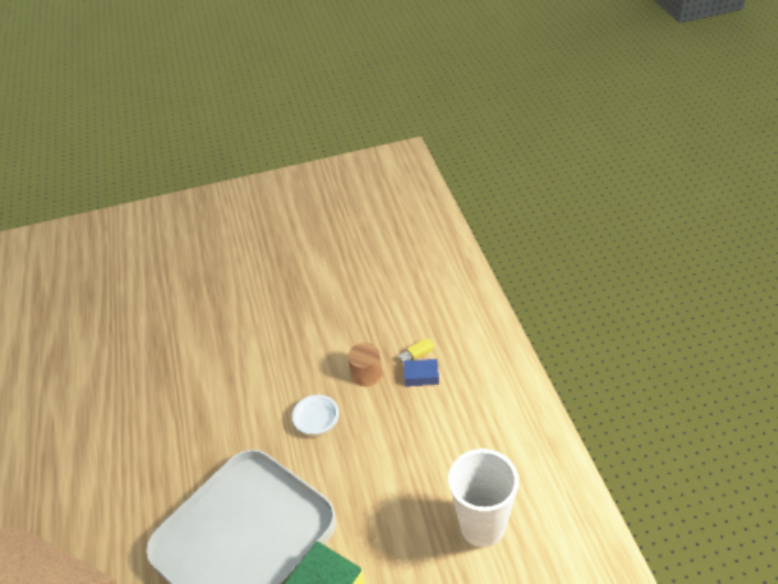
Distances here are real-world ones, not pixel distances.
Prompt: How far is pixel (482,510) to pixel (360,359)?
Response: Approx. 0.29 metres

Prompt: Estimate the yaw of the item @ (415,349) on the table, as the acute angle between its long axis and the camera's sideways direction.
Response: Approx. 33 degrees

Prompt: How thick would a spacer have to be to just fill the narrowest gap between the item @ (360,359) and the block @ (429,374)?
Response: Approx. 0.03 metres

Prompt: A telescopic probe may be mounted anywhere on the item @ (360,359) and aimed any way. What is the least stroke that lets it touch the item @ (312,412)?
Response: Approx. 0.04 metres

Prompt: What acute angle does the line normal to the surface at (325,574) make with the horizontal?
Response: Approx. 90 degrees

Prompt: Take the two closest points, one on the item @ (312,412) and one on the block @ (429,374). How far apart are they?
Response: Approx. 0.09 metres

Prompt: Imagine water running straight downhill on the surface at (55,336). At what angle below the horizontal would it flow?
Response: Approx. 0 degrees

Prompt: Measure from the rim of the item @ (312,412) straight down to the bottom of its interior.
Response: Approx. 0.01 metres

